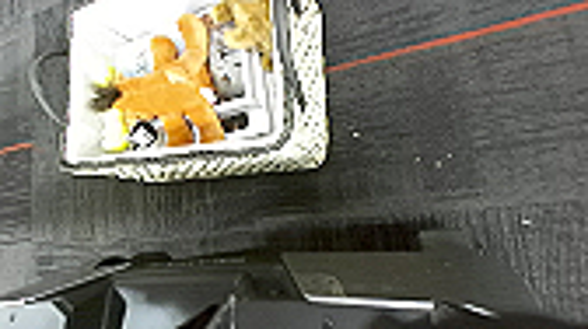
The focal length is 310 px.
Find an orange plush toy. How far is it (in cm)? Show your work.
Location: (162, 96)
Edge pixels: (121, 89), (208, 77)
Apparent span = √((208 − 121)² + (89 − 77)²) = 88 px
Actual span ≈ 12.9 cm
Distance from the camera = focal length × actual span / apparent span = 310 × 12.9 / 88 = 45.4 cm
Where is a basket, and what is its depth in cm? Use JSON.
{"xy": [281, 145], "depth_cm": 34.9}
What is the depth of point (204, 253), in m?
0.57
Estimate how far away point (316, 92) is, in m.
0.46
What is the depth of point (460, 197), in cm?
43.1
